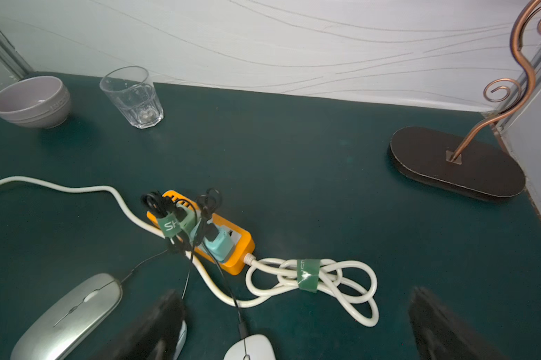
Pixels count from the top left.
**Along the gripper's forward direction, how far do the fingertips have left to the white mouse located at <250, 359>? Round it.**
Roughly 0.08 m.

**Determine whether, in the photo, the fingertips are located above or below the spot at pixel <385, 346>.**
Above.

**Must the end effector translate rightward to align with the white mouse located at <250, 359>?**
No.

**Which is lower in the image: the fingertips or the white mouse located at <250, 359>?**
The white mouse located at <250, 359>.

